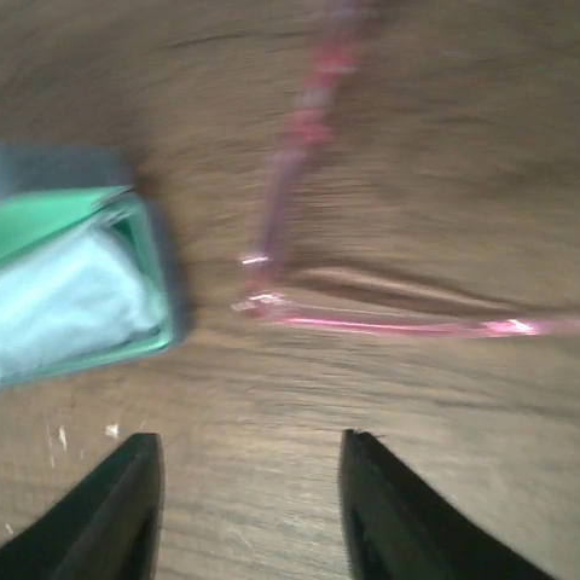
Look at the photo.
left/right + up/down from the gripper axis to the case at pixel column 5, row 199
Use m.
0.071 metres left, 0.038 metres up.
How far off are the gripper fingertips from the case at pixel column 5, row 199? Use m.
About 0.101 metres.
